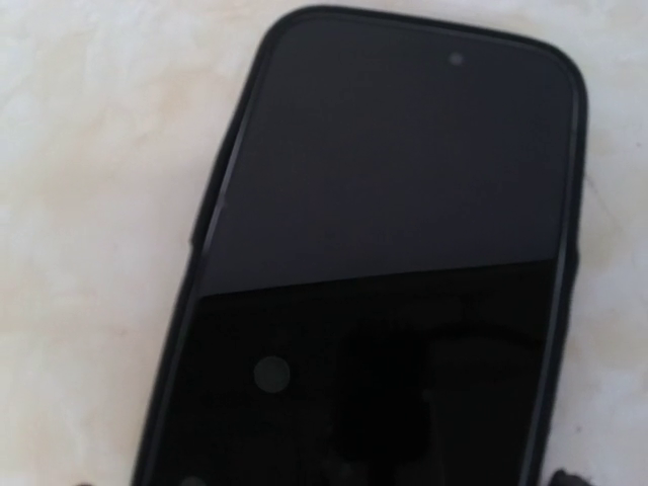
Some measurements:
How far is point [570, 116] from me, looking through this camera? 10.7 cm.
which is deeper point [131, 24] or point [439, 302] Point [131, 24].
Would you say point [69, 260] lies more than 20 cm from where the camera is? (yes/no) No.
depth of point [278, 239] 10.3 cm.
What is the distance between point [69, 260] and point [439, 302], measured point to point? 8.6 cm.
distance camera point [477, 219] 10.0 cm.
